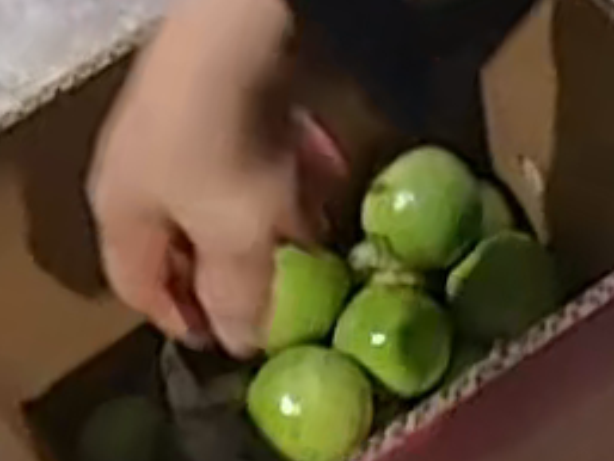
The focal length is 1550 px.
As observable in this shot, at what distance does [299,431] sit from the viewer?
2.194 feet

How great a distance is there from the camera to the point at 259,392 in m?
0.67

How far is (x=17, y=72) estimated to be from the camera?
0.91m

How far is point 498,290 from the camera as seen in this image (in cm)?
77.1

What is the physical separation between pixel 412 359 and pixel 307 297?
2.19 inches

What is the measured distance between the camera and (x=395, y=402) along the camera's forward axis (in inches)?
27.87

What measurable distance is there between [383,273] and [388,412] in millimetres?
67

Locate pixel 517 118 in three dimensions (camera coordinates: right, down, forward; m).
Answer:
(0.095, -0.051, 0.700)

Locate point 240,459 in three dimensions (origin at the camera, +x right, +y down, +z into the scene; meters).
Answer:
(-0.030, 0.102, 0.693)

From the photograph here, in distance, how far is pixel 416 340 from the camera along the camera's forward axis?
2.303ft

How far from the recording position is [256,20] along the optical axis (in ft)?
1.39

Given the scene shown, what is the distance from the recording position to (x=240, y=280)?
1.577 feet

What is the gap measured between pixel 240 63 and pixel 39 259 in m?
0.22

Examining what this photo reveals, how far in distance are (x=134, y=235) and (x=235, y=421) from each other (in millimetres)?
208

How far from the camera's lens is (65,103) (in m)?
0.56

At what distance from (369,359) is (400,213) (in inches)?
2.82

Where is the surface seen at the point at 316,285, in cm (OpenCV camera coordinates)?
(0.4, 2.5, 71.0)
